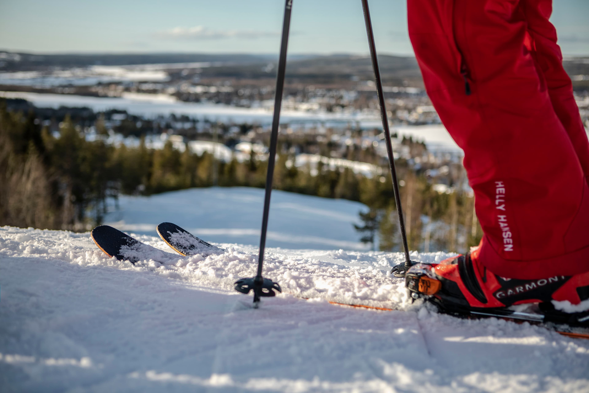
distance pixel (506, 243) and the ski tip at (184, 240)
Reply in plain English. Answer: 75.2 cm
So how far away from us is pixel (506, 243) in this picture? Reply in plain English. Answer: 70.5 cm or so.
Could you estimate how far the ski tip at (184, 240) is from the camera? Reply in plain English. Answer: It's about 108.2 cm away.
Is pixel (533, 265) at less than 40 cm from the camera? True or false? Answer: False.
